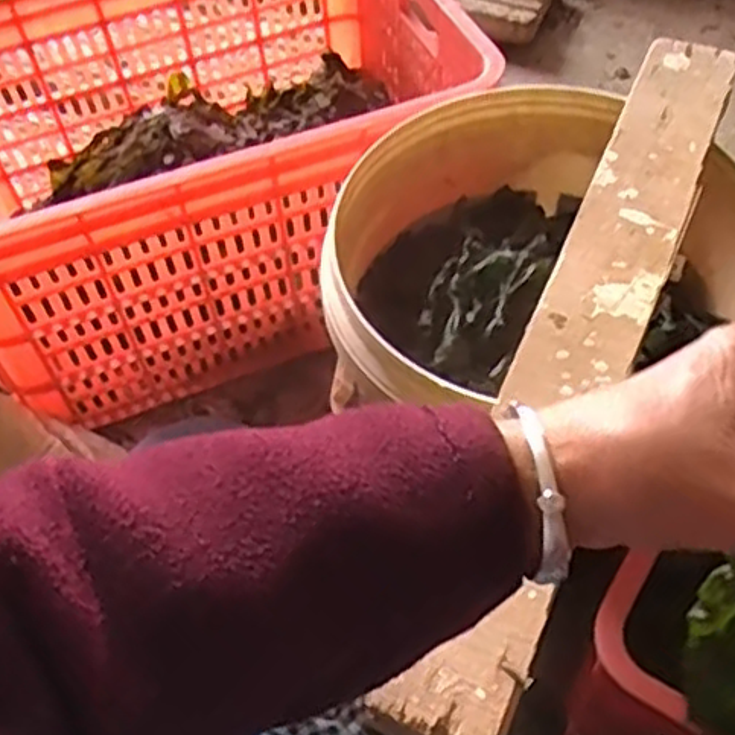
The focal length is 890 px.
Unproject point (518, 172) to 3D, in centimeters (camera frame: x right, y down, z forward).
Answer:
(13.0, -16.8, 77.5)

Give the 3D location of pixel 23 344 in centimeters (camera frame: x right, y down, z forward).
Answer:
(-30.9, -2.0, 79.2)

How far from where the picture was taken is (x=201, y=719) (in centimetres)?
26.1

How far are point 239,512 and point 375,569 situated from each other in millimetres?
44

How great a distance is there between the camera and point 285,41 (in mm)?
1047

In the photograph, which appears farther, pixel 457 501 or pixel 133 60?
pixel 133 60

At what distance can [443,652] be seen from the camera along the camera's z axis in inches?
16.42

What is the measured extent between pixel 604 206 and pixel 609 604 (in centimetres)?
24.9

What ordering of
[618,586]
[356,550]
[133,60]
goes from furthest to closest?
[133,60], [618,586], [356,550]

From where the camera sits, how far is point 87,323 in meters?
0.808

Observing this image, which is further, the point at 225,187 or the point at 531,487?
the point at 225,187

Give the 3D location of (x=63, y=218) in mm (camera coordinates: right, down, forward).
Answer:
(-242, -119, 702)

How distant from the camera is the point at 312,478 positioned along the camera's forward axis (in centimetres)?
26.8

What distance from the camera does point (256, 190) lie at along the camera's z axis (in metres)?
0.763

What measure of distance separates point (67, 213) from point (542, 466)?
21.30 inches

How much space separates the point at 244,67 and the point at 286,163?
368mm

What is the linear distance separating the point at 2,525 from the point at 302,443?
0.301ft

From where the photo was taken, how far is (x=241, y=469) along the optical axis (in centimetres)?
27.9

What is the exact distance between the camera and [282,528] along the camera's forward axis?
0.262 metres

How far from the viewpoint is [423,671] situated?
41.2 cm

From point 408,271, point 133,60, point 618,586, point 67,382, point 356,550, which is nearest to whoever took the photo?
point 356,550

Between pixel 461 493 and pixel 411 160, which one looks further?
pixel 411 160

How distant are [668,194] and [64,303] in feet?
1.658
